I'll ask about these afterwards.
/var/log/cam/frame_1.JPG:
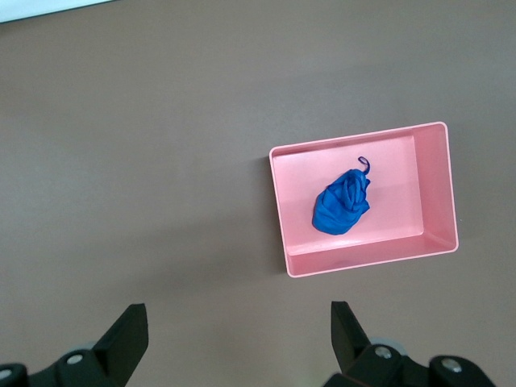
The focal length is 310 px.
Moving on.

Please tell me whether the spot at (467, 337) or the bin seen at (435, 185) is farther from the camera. The spot at (467, 337).
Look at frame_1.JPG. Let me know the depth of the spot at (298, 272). Around 59.2 centimeters.
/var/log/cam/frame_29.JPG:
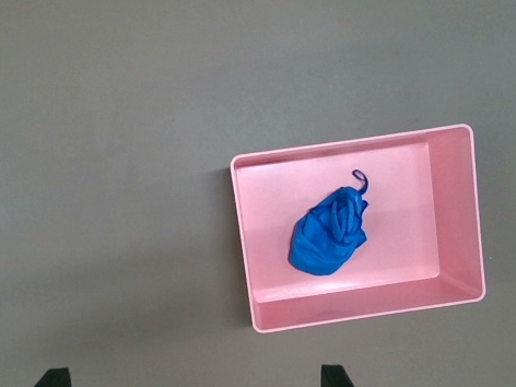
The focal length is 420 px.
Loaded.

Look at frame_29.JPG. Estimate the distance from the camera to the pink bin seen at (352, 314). Around 59.0 centimeters.
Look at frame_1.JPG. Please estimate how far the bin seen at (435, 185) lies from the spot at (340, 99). Around 25.5 centimeters.
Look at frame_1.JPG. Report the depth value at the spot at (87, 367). Around 10.0 centimeters.
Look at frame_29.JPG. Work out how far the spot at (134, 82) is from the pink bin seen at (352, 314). Around 46.3 centimeters.
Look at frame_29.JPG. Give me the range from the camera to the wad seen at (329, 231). Around 63.9 centimeters.
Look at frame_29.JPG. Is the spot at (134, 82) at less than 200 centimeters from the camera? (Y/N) Y.
